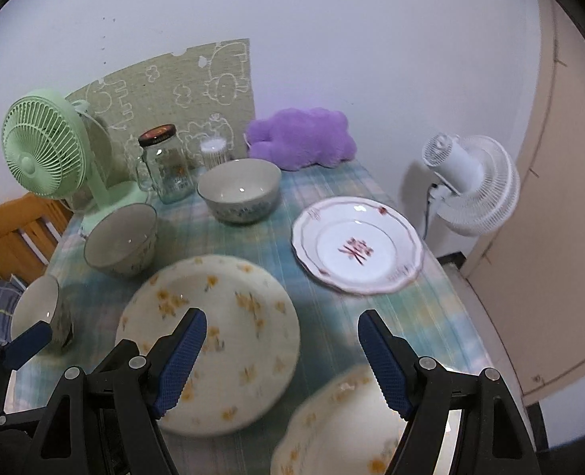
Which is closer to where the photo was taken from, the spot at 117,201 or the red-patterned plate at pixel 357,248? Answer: The red-patterned plate at pixel 357,248 sits closer.
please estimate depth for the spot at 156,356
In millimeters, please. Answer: 69 millimeters.
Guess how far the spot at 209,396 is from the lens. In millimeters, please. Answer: I'd estimate 186 millimeters.
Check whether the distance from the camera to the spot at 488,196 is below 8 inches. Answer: no
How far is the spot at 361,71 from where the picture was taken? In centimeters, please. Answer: I'd say 44.7 centimeters.
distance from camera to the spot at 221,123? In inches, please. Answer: It's about 18.6 inches away.
